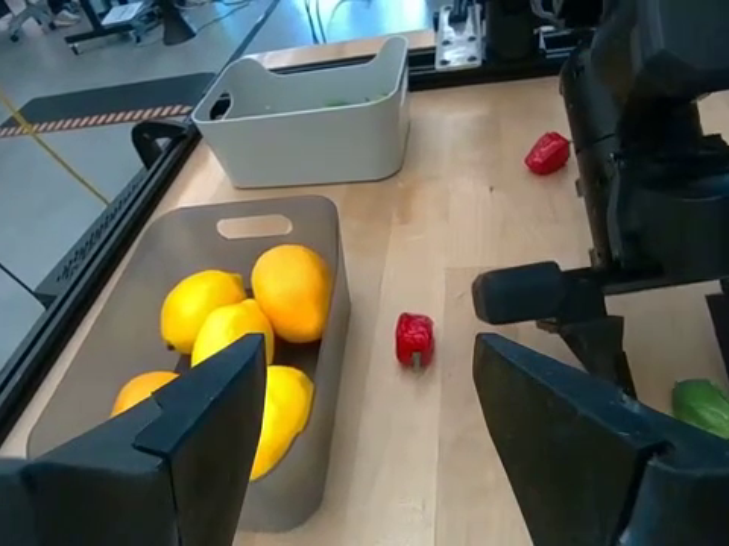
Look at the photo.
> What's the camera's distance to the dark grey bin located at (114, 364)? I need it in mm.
~293mm
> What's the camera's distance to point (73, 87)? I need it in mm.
~3318mm
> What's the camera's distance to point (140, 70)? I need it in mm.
~3274mm
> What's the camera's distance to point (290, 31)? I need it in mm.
~3224mm
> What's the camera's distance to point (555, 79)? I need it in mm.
~534mm
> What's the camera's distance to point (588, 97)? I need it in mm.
~257mm
